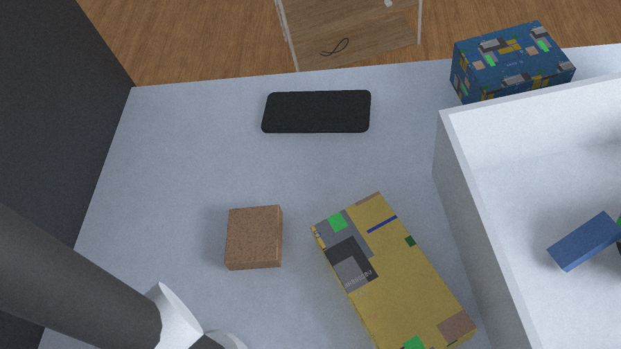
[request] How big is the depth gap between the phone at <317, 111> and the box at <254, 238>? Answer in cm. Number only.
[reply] 10.7
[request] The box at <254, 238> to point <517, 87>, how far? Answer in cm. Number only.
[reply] 35.6
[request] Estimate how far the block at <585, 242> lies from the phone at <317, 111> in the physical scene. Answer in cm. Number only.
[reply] 35.7
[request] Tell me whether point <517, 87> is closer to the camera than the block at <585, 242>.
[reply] no
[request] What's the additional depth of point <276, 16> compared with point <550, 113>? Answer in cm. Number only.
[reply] 158.7
